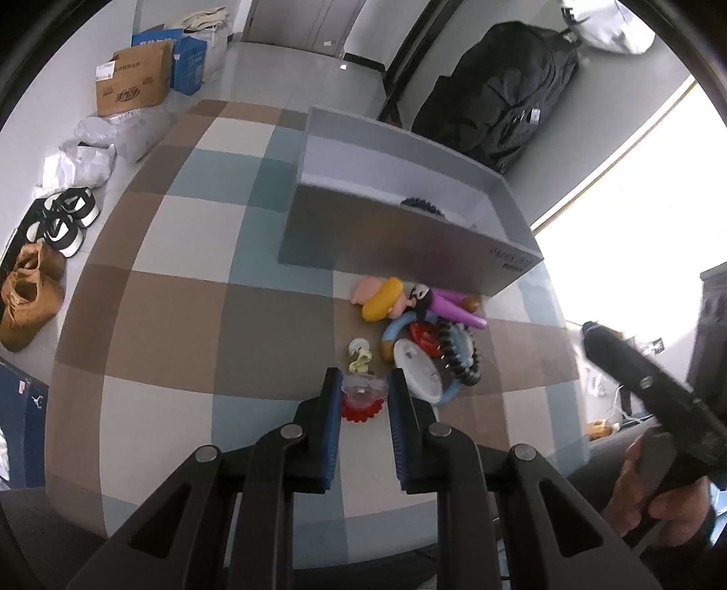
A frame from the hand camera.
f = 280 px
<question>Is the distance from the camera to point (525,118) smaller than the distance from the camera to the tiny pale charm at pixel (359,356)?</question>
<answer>No</answer>
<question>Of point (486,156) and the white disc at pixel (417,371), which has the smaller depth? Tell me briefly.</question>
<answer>The white disc at pixel (417,371) is in front.</answer>
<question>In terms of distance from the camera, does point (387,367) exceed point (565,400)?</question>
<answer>No</answer>
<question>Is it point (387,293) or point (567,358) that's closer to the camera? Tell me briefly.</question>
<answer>The nearer one is point (387,293).</answer>
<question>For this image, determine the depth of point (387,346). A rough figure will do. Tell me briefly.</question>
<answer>157 mm.</answer>
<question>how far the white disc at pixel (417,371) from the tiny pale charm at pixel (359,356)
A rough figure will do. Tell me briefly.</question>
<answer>Looks like 34 mm.</answer>
